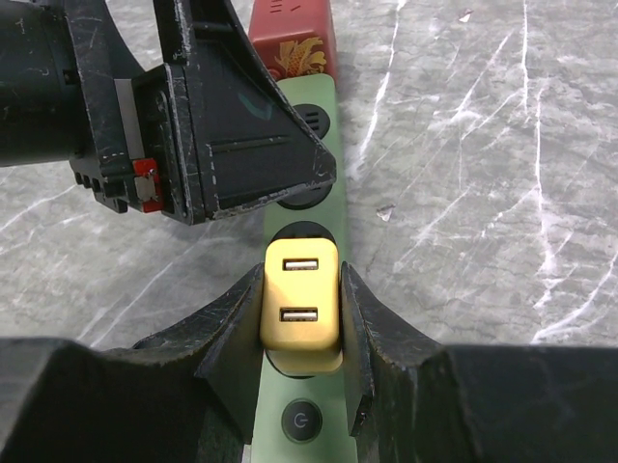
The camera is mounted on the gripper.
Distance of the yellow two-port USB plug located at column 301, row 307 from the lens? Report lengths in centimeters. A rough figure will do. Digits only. 10
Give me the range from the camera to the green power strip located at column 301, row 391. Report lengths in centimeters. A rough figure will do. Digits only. 5
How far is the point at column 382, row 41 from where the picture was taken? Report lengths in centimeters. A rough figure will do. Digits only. 28
